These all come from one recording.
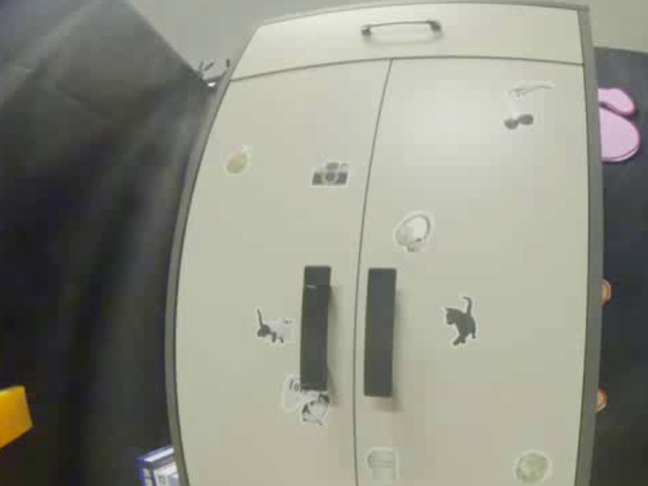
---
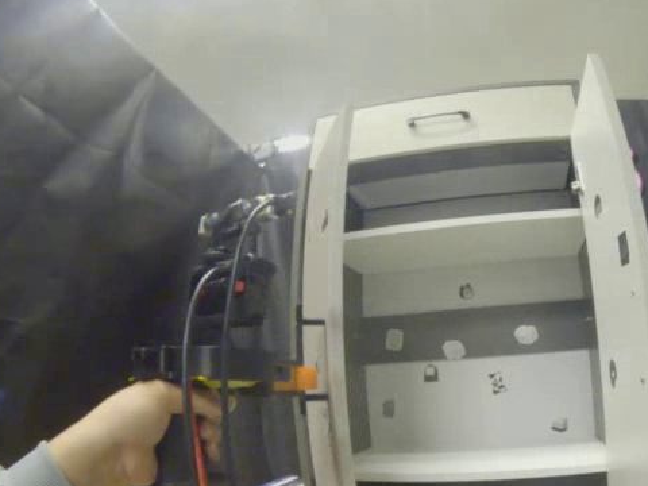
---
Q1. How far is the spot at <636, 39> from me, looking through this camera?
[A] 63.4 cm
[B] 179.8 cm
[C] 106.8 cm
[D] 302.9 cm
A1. B

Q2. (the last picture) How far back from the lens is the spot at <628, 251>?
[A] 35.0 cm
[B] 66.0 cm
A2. A

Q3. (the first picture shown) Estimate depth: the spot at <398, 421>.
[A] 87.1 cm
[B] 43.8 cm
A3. B

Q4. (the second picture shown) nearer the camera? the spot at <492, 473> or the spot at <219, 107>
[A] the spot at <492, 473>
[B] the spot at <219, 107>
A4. A

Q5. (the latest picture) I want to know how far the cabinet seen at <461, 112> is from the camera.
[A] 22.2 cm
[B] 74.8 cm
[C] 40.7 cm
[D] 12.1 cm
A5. B

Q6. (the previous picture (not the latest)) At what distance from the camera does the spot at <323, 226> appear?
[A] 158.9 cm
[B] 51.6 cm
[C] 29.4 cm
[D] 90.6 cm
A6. B

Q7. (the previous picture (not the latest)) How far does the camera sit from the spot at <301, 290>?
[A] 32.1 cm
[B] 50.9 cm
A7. B

